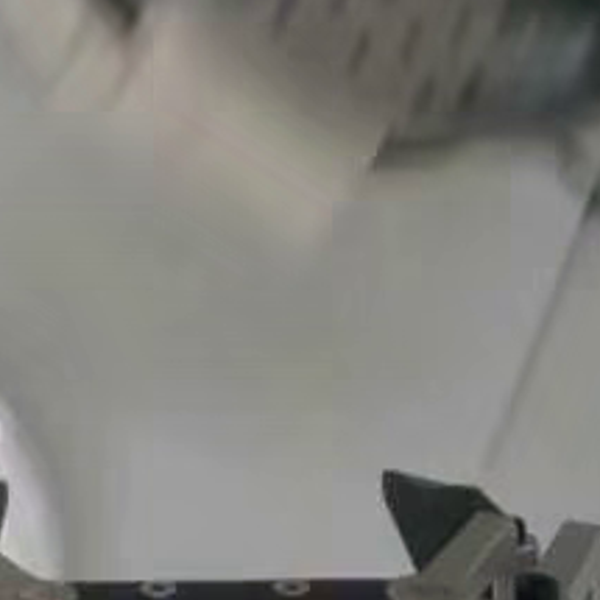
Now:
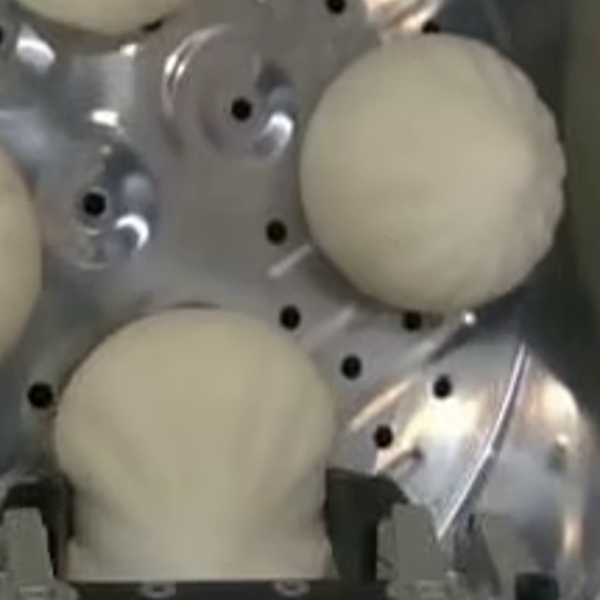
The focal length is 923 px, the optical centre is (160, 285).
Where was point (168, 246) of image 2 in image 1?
out of view
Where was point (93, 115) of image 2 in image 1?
out of view
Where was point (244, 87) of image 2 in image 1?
out of view
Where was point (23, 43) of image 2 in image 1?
out of view
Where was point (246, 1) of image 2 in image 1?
out of view
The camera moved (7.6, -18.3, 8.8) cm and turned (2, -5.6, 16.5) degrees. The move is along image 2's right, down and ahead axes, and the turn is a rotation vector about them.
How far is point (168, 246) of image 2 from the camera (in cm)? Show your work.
Same point in image 1: out of view, so can't triangulate
Estimated depth ≈ 25.1 cm
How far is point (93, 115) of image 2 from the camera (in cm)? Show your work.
Same point in image 1: out of view, so can't triangulate
Estimated depth ≈ 24.6 cm
